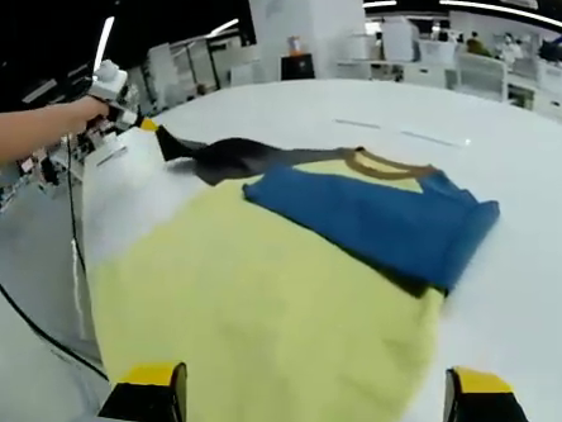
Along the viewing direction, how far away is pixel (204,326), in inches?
7.7
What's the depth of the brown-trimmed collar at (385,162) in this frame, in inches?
14.3
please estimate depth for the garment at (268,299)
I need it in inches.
8.1
